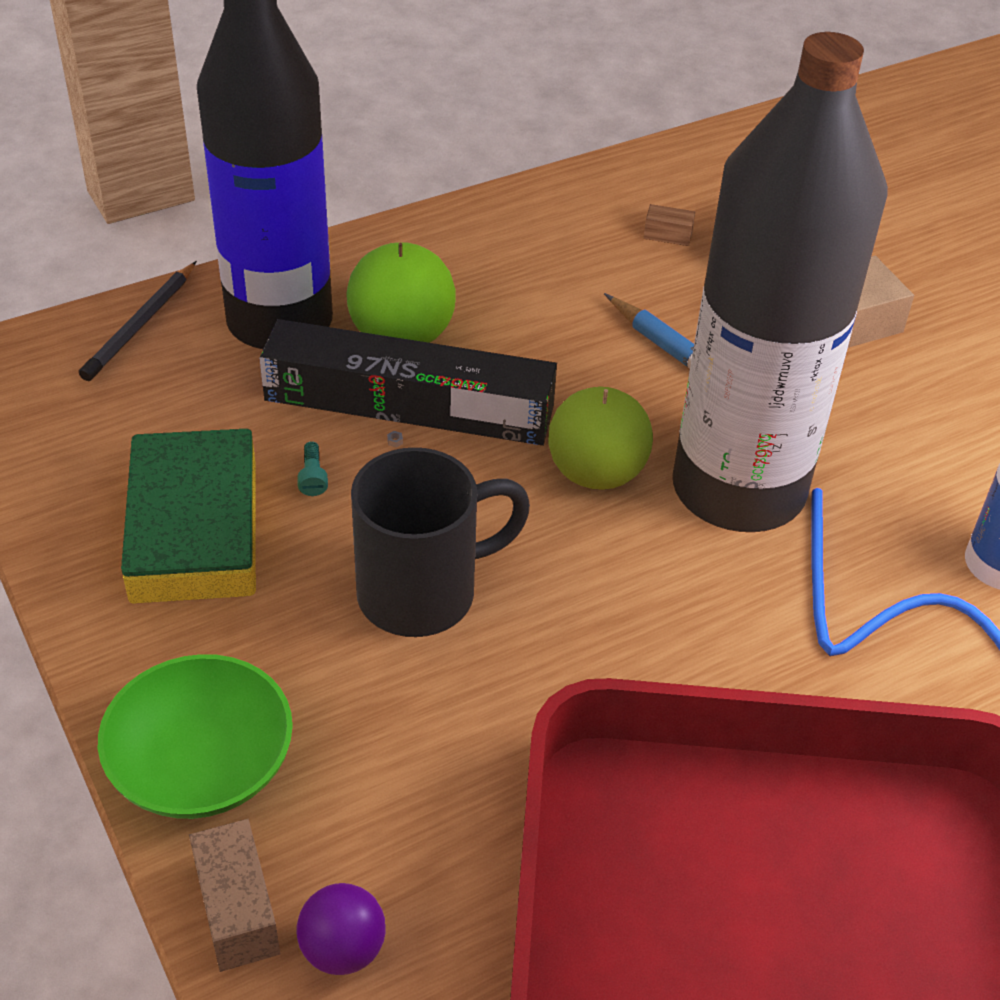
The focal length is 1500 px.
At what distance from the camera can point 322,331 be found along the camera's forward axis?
100.0 cm

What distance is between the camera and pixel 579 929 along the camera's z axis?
0.748 metres

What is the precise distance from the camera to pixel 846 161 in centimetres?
76.5

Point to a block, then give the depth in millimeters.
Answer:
(669,225), 1135 millimeters

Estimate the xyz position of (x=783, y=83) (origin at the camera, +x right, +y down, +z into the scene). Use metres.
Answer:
(0.506, -0.743, 2.673)

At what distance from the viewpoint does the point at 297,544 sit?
922 millimetres

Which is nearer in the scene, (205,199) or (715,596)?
(715,596)

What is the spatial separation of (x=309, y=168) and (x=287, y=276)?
0.261 ft

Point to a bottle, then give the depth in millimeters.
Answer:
(780, 297), 808 millimeters

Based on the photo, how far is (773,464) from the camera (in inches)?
35.38

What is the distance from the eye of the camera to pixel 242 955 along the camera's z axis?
2.375 ft

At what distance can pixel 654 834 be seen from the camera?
78.7cm

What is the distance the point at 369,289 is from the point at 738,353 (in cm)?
27.9

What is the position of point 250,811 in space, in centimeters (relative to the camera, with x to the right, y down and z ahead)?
(-13.2, 16.4, 79.1)

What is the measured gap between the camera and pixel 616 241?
114.6cm

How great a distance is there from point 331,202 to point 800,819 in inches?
69.35

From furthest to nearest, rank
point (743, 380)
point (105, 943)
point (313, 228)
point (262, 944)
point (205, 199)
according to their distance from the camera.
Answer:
1. point (205, 199)
2. point (105, 943)
3. point (313, 228)
4. point (743, 380)
5. point (262, 944)

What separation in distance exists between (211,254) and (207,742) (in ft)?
5.156
